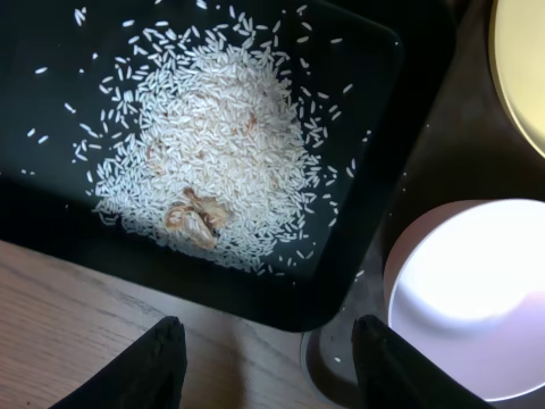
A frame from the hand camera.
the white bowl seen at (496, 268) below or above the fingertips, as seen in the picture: above
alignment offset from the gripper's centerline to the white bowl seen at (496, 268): 153mm to the right, 72mm down
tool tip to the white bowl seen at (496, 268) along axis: 129mm
